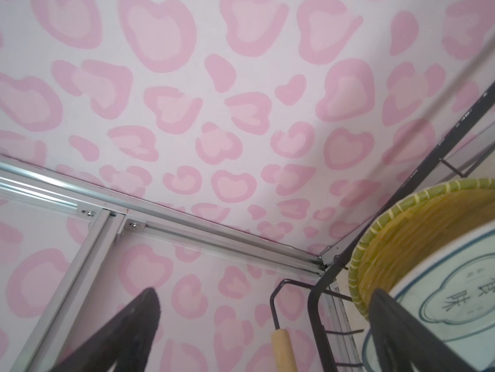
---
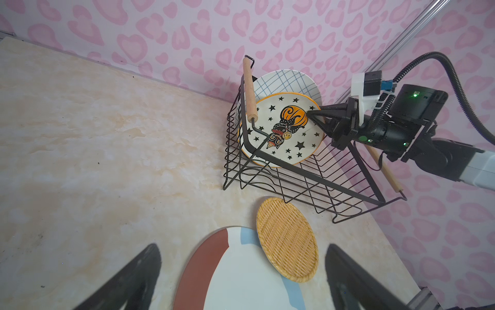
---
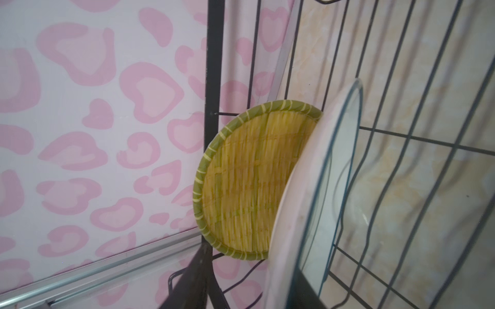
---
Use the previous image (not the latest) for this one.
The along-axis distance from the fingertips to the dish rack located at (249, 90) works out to 29.6 cm.
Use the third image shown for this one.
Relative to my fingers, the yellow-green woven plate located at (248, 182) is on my right.
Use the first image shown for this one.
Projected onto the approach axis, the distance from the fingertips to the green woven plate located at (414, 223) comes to 8.5 cm.
